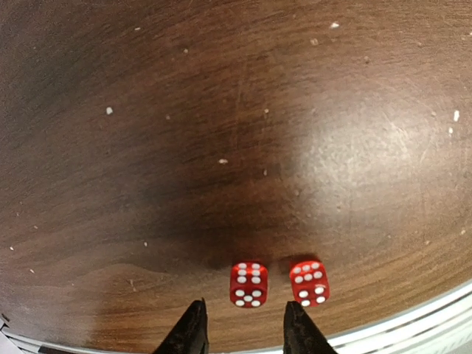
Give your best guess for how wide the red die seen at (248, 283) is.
1.6 cm.

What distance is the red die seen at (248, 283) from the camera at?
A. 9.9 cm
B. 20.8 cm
A

